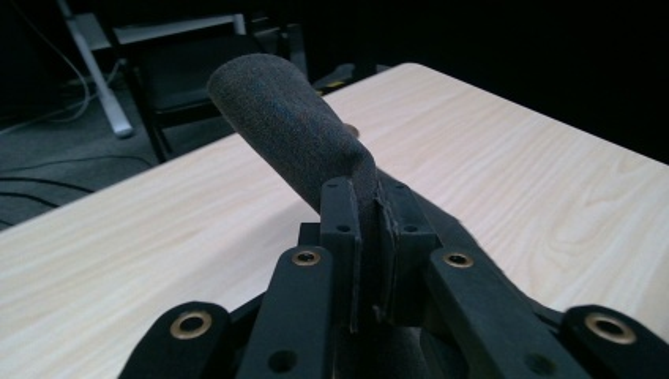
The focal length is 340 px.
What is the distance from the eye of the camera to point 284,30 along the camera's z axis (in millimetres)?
977

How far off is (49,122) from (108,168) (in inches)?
22.54

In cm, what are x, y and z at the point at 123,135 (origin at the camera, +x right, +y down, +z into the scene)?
(-93.3, -24.0, 151.7)

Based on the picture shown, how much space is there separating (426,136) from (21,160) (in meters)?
1.775

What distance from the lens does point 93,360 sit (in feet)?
0.763

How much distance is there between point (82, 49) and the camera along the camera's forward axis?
5.566ft

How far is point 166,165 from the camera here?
0.387 metres

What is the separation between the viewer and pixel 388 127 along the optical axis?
0.448 m

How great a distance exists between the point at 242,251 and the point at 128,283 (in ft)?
0.303

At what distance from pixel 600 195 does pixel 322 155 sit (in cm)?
36.9

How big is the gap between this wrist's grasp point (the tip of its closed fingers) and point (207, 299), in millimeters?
206

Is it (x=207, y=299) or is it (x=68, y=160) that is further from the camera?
(x=68, y=160)

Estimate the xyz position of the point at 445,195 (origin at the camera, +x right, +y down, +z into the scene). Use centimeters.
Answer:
(11.8, 0.7, 35.7)

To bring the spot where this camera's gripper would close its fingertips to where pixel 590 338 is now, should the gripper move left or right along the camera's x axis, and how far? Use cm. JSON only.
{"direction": "right", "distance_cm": 3.0}

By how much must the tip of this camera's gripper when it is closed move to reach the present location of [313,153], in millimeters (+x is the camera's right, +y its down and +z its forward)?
(-18, -20, 17)

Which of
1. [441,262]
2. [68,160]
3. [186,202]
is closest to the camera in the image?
[441,262]

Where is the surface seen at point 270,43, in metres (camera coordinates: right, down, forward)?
(-0.397, -0.929, 2.177)

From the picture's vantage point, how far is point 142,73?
1005 millimetres

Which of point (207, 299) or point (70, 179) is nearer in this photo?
point (207, 299)

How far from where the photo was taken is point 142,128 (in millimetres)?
1625

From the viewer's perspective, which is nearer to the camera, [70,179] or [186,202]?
[186,202]

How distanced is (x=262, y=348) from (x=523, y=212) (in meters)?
0.354

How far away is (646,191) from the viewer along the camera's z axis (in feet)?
1.192

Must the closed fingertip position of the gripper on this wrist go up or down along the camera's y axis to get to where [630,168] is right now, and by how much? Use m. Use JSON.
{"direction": "up", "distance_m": 0.031}

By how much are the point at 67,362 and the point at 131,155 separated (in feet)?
4.743

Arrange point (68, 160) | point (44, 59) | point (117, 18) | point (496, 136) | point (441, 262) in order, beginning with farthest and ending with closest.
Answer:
point (44, 59) → point (68, 160) → point (117, 18) → point (496, 136) → point (441, 262)

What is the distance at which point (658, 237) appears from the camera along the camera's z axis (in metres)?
0.319
